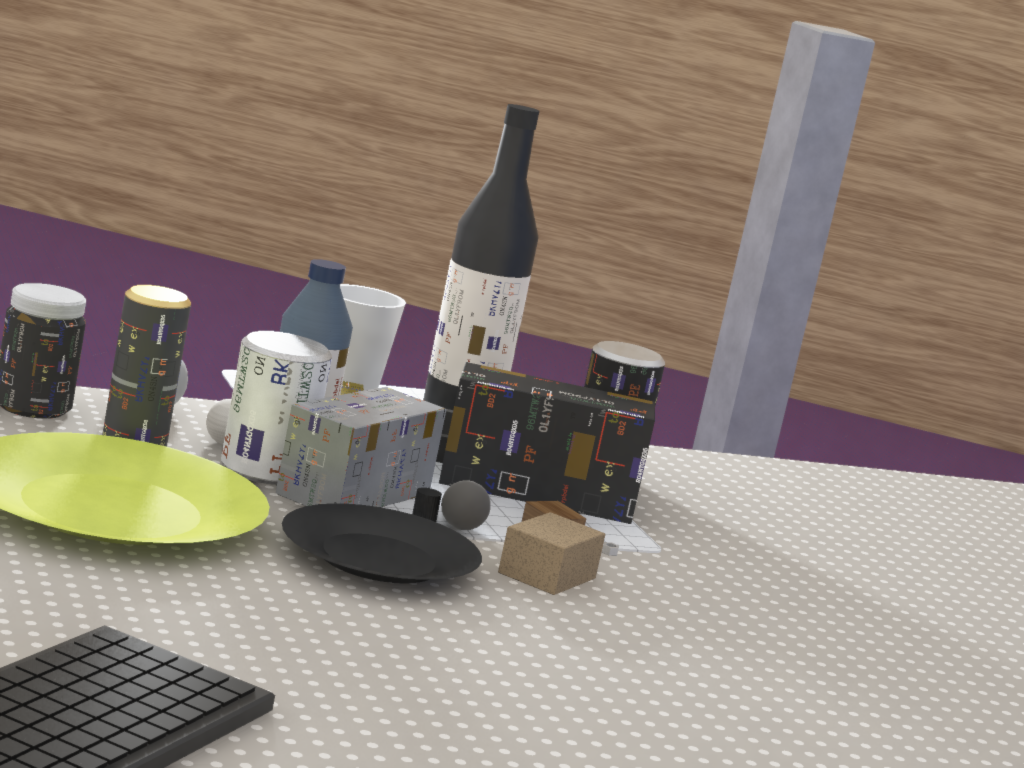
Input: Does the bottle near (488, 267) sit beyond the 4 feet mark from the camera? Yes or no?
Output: Yes.
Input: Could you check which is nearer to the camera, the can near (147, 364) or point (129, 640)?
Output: Point (129, 640).
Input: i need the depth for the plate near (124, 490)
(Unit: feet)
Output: 5 feet.
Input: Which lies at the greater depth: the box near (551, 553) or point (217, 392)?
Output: Point (217, 392).
